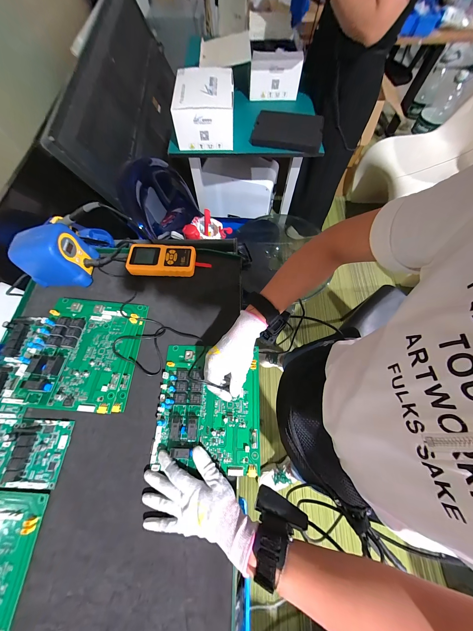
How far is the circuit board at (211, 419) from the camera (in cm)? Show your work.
Opposite edges: (194, 345), (194, 470)
Physical size ~ 21.2 cm
Size in pixels = 470 - 345 = 125 px
Focal length ~ 220 px
Distance from the camera = focal length * physical size / size in pixels = 220 * 21.2 / 125 = 37.3 cm
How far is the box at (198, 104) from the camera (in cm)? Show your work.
Opposite edges: (200, 67), (200, 151)
Physical size ~ 30.9 cm
Size in pixels = 151 - 67 = 84 px
Distance from the camera = focal length * physical size / size in pixels = 220 * 30.9 / 84 = 80.9 cm
